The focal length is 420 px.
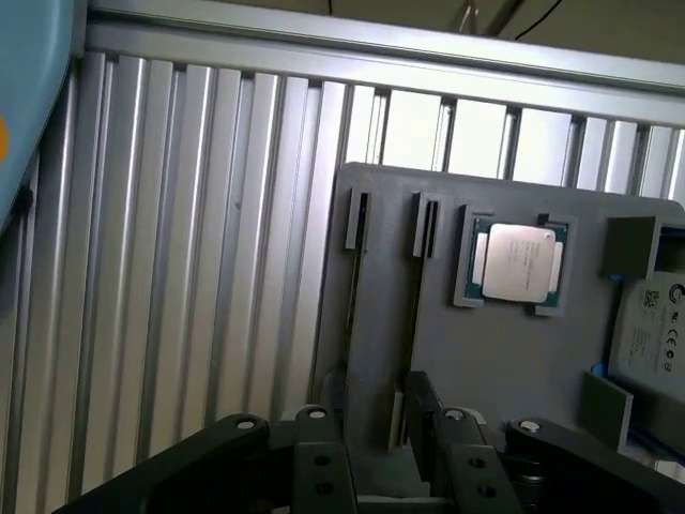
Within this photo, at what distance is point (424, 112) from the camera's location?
0.814ft

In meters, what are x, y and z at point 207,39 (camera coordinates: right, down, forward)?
(-0.080, -0.132, 0.247)

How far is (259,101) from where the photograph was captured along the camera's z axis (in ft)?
0.81

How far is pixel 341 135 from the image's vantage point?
0.819ft

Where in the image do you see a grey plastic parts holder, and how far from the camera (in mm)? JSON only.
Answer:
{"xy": [514, 359], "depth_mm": 250}

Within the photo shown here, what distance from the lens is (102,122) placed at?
0.25 metres

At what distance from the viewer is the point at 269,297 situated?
25.4 cm

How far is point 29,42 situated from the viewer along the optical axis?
0.20 m

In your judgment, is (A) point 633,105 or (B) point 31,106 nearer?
(B) point 31,106

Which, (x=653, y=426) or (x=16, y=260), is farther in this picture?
(x=16, y=260)

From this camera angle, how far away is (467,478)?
0.08 metres

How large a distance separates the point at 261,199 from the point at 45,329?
15.4 cm

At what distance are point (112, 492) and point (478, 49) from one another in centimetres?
26.7

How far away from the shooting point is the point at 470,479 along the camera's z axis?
0.08m

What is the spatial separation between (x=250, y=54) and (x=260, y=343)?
171 mm

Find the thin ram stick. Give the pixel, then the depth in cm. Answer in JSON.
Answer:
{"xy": [414, 322], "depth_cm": 24.3}

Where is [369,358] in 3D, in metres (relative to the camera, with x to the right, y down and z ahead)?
(0.017, 0.057, 0.249)

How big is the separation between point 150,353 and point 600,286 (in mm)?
274
